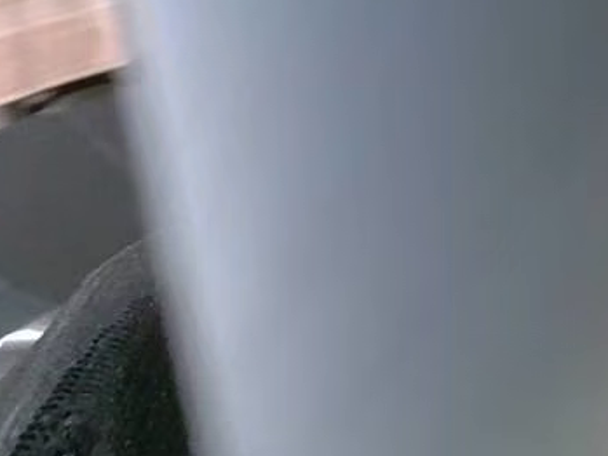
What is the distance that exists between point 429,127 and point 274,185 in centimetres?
1.3

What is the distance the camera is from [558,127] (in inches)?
1.82

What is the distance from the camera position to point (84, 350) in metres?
0.07

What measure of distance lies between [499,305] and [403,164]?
0.01 meters

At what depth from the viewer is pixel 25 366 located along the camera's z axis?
0.07m

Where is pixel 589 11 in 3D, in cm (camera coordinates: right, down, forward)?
(1.9, -1.4, 4.3)

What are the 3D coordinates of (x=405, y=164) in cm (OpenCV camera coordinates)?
(0.7, -0.4, 4.9)

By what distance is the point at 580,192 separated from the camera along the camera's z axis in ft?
0.15

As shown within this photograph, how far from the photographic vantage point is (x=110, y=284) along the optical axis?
0.231 feet

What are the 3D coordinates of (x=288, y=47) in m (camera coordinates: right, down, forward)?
(-0.001, -0.013, 0.051)

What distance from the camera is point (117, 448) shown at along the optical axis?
0.07 m

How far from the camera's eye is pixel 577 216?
48 mm

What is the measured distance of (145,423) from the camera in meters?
0.07

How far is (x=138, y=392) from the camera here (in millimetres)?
66
